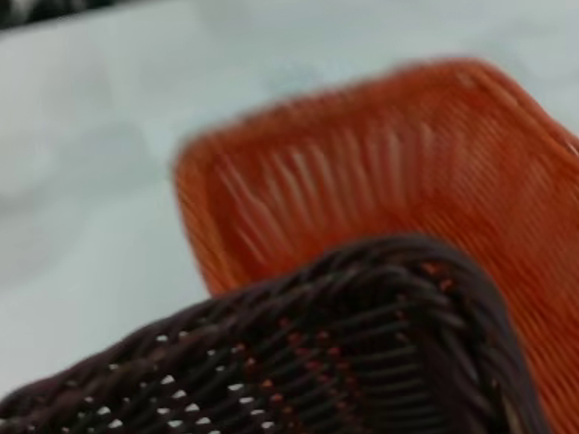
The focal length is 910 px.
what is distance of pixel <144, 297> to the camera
about 57.1 centimetres

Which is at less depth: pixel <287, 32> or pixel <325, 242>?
pixel <325, 242>

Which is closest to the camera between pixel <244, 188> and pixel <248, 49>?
pixel <244, 188>

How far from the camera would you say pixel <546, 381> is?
about 47.6 centimetres

